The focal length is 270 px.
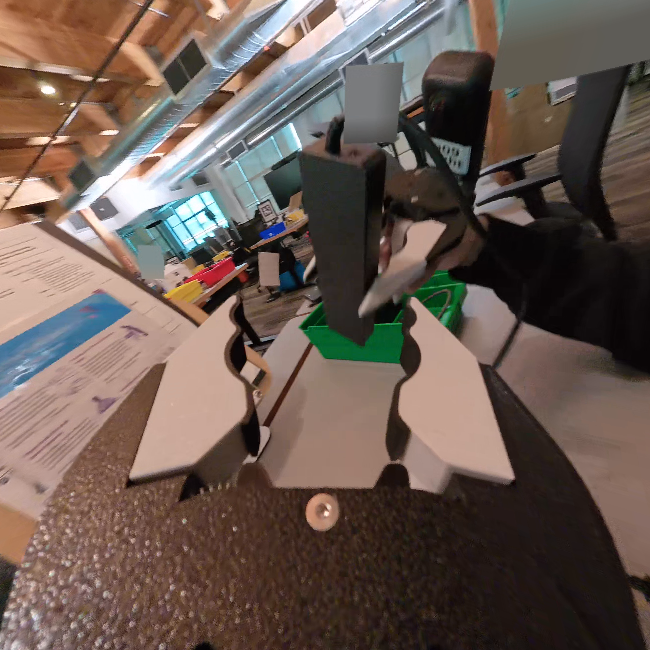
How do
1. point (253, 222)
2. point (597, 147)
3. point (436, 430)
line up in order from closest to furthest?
point (436, 430) < point (597, 147) < point (253, 222)

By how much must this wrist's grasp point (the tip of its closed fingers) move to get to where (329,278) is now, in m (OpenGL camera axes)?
(0.004, 0.021, -0.054)

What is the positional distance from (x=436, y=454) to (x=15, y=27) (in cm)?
454.8

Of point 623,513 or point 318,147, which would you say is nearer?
point 318,147

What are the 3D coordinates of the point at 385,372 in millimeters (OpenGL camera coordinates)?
(114, -90, -515)

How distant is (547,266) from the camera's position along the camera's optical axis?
272 millimetres

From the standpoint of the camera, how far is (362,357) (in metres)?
0.563

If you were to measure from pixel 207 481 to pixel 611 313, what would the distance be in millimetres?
384

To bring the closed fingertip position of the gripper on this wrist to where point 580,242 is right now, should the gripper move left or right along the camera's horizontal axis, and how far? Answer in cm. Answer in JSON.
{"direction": "right", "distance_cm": 25.5}

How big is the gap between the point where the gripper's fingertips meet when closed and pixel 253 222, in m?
4.872

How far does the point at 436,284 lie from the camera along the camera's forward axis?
0.586 meters

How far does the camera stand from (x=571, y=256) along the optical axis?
0.887ft

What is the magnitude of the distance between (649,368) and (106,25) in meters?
5.138

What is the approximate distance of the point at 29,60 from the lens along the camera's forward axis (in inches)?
98.19

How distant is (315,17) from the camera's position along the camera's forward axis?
14.736ft

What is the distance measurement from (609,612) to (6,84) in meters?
5.476

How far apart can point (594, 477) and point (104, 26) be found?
5.174 m

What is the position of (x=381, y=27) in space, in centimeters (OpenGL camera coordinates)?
(93.3, 491.7, -451.3)

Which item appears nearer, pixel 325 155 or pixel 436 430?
pixel 436 430

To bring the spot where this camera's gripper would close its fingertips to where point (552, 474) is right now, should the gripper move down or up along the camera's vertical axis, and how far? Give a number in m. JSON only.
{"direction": "down", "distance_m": 0.047}

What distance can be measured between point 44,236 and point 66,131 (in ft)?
16.919

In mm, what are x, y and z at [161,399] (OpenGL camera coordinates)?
(-46, -21, -76)

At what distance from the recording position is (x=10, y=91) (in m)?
3.187

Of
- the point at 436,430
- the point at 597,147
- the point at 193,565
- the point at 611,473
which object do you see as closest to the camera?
the point at 193,565

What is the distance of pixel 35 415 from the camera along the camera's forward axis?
302 mm

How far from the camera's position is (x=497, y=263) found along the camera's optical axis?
28.5 centimetres

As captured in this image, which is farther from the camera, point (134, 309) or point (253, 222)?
point (253, 222)
